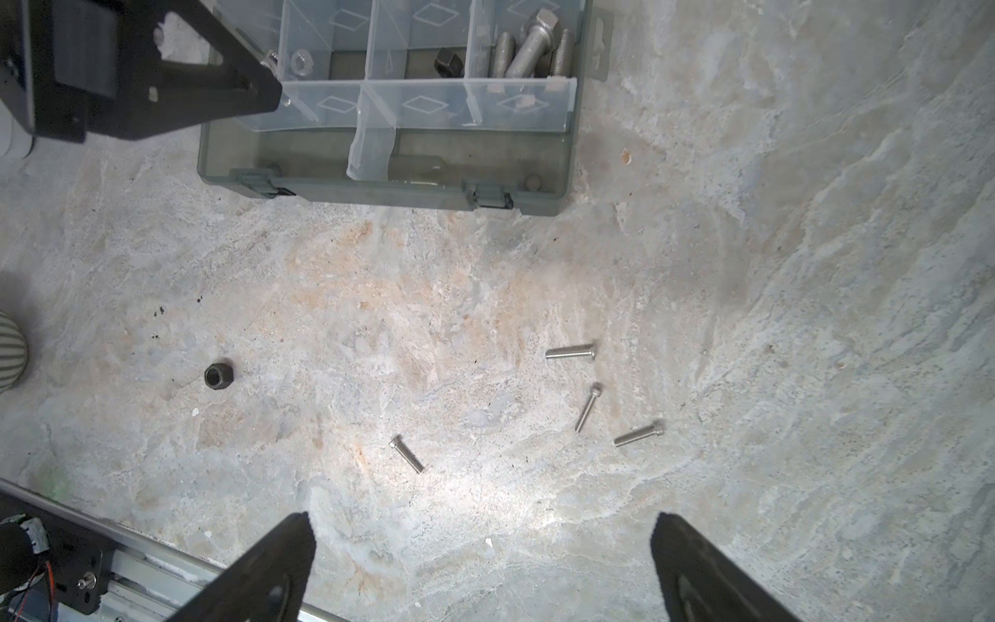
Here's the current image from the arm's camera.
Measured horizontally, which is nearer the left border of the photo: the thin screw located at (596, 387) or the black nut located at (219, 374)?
the black nut
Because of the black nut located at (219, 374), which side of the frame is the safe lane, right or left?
right
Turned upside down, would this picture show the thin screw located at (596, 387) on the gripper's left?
yes
